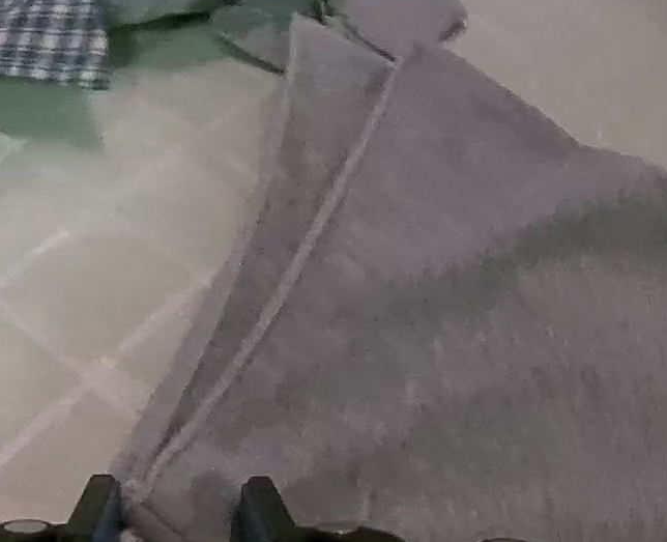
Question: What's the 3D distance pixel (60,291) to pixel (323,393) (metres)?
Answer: Roughly 0.075 metres in a straight line.

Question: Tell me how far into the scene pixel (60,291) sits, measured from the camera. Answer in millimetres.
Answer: 198 millimetres, roughly.

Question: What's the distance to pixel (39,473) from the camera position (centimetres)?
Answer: Approximately 16.4 centimetres.

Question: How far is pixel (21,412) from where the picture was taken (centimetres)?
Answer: Depth: 17.2 centimetres.

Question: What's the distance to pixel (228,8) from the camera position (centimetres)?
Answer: It's about 29.2 centimetres away.

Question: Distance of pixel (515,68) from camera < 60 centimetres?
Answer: yep

